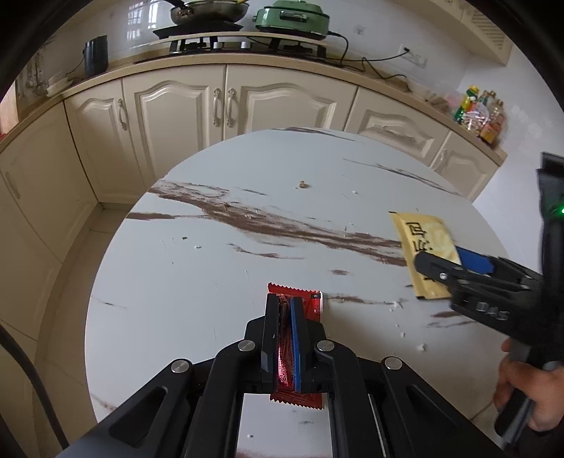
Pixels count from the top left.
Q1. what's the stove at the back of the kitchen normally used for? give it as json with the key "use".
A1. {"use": "cooking food"}

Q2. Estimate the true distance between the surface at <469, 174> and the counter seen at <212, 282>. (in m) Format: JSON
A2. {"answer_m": 1.114}

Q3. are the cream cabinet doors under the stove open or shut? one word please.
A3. shut

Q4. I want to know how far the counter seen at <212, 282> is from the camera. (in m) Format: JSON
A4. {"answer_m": 0.141}

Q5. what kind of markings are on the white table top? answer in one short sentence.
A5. it has uneven dark brown streaks running across it.

